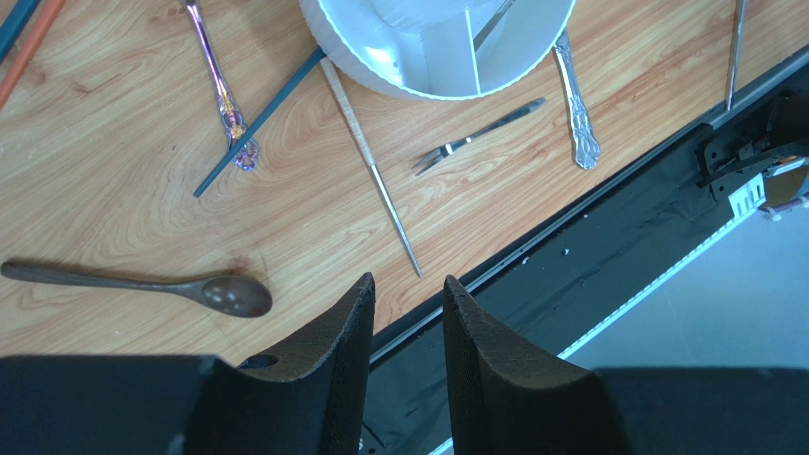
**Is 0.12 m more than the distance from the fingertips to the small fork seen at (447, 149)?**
no

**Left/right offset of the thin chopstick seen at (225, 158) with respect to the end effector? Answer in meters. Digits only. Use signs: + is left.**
0.122

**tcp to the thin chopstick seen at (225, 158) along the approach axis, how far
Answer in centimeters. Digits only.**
12.8

